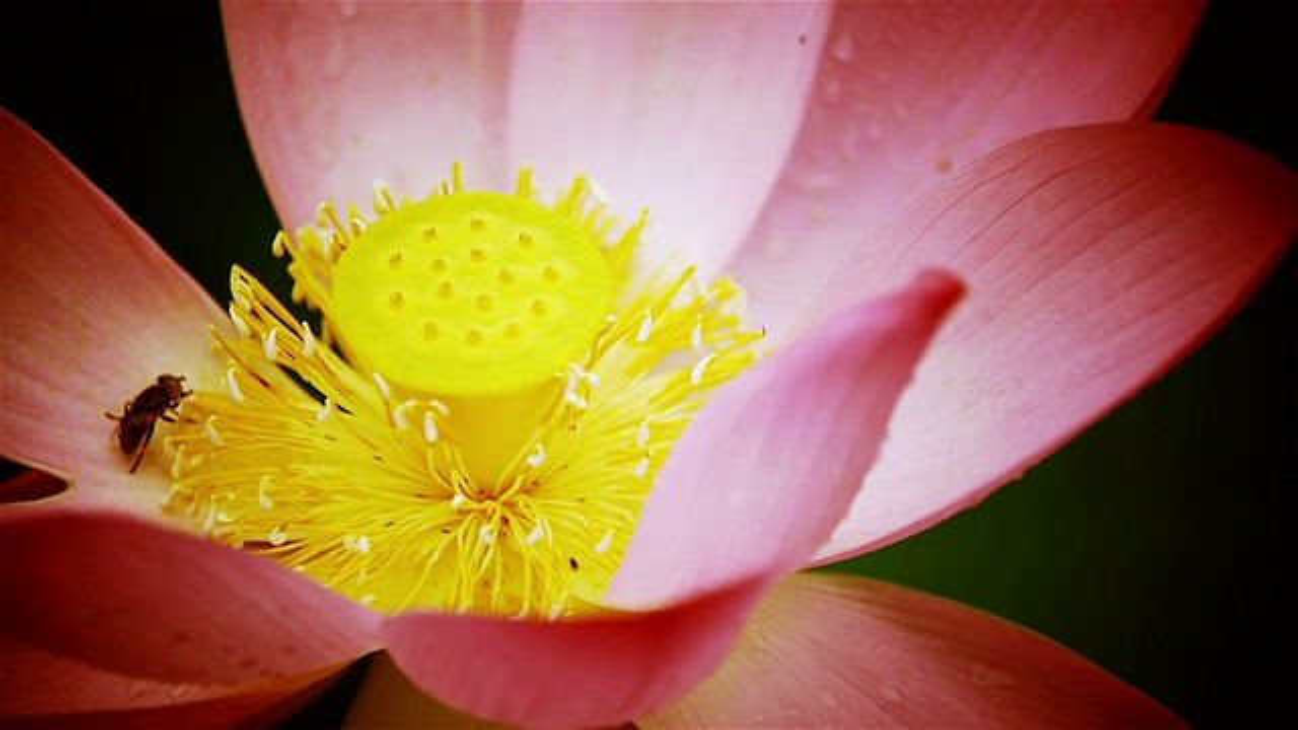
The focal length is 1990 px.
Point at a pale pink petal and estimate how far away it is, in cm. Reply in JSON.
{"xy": [1061, 301], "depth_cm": 20.0}
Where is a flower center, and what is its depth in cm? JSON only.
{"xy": [455, 402], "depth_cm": 22.2}
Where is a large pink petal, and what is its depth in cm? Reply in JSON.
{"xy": [779, 451], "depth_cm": 17.0}
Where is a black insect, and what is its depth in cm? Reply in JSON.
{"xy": [147, 414], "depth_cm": 22.4}
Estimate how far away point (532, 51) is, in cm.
26.0
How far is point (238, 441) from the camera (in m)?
0.23
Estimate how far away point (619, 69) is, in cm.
26.1
